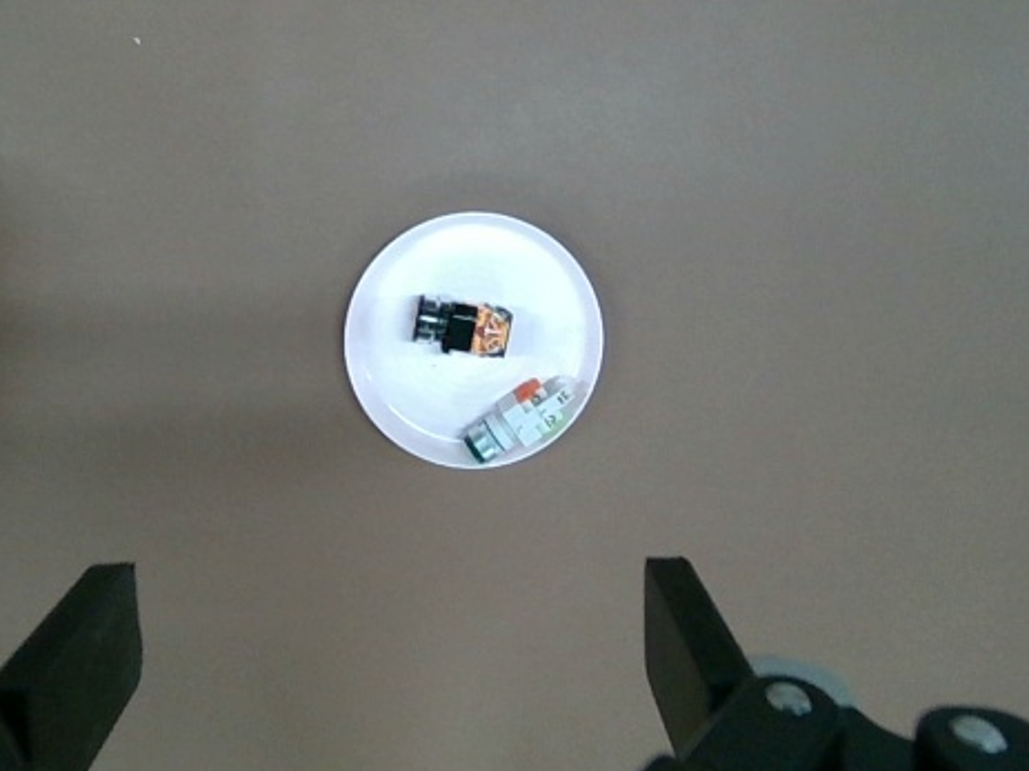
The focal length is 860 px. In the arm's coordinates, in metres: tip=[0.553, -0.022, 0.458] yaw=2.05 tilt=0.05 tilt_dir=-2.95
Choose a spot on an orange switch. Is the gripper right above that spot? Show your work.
Orange switch: pixel (465, 327)
Spot straight below the gripper: (417, 305)
Offset right in the picture ~ 0.034 m
Offset up in the picture ~ -0.013 m
Picture right, in the arm's axes = (cos(yaw), sin(yaw)) = (cos(2.05), sin(2.05)) = (-0.461, 0.887)
Picture up, in the arm's axes = (-sin(yaw), cos(yaw)) = (-0.887, -0.461)
Move = offset right * picture right + offset up * picture up = 0.034 * (-0.461, 0.887) + (-0.013) * (-0.887, -0.461) = (-0.004, 0.036) m
Target = tip + move = (0.553, -0.022) + (-0.004, 0.036) = (0.549, 0.014) m
Distance to move = sqrt((-0.004)**2 + 0.036**2) = 0.036 m
Lined up (within 0.02 m)? 0.036 >= 0.02, so no
